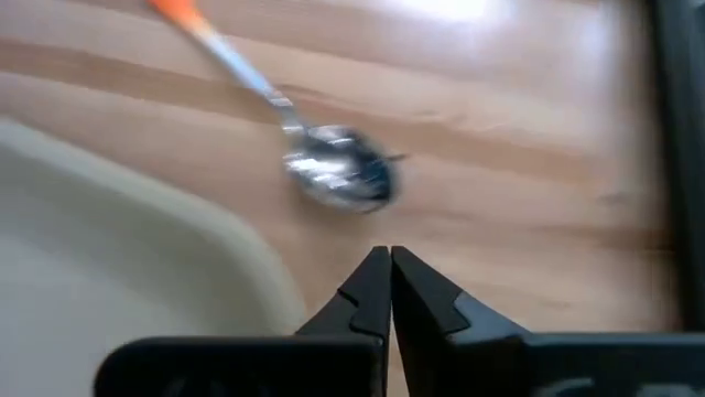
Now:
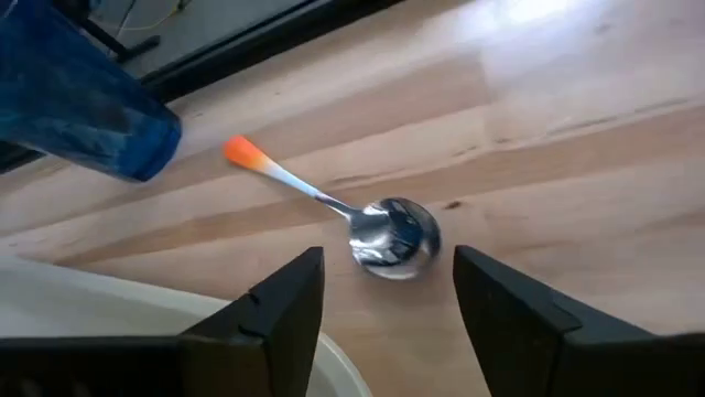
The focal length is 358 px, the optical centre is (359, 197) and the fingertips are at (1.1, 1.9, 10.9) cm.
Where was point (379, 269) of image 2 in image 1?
[321, 192]
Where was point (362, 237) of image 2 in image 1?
[318, 158]
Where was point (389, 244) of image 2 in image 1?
[348, 174]
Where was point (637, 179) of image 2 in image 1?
[535, 189]
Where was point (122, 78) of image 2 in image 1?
out of view
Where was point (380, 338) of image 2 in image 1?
[301, 252]
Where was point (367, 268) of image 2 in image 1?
[301, 186]
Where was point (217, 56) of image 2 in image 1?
out of view
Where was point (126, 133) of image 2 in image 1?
out of view
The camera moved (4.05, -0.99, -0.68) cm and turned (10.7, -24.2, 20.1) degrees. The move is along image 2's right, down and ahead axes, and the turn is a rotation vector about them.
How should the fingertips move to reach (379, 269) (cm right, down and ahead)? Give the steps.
Match in image 1: (321, 192)
Lens distortion: small
Without the rotation = (321, 192) rotated by (-10.7, 24.2, -20.1) degrees = (487, 247)
Disparity in x = 487 - 379 = 108 px
Pixels from centre = 487 - 359 = 128 px
Depth = (focal length × move right - pixels from centre × move ahead) / disparity = (358 × 4.05 - 128 × (-0.68)) / 108 = (1449.9 - (-87.04)) / 108 = 1536.94 / 108 = 14.2 cm
Right of the camera = (x - centre x) × depth / focal length = (379 - 359) × 14.2 / 358 = 0.8 cm
Down from the camera = (y - centre y) × depth / focal length = (269 - 197) × 14.2 / 358 = 2.9 cm
Offset = (right, down, depth) - fingertips = (0.8, 2.9, 14.2) - (1.1, 1.9, 10.9) = (-0.3, 1.0, 3.3) cm
Is that point where the fingertips would close? no
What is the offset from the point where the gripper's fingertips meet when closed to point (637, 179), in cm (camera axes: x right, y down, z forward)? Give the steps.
Match in image 1: (535, 189)
Lens distortion: small
Without the rotation = (535, 189) rotated by (-10.7, 24.2, -20.1) degrees = (778, 148)
Disparity in x = 778 - 637 = 141 px
Pixels from centre = 778 - 359 = 419 px
Depth = (focal length × move right - pixels from centre × move ahead) / disparity = (358 × 4.05 - 419 × (-0.68)) / 141 = (1449.9 - (-284.92)) / 141 = 1734.82 / 141 = 12.3 cm
Right of the camera = (x - centre x) × depth / focal length = (637 - 359) × 12.3 / 358 = 9.6 cm
Down from the camera = (y - centre y) × depth / focal length = (179 - 197) × 12.3 / 358 = -0.6 cm
Offset = (right, down, depth) - fingertips = (9.6, -0.6, 12.3) - (1.1, 1.9, 10.9) = (8.5, -2.5, 1.4) cm
Is that point where the fingertips would close? no
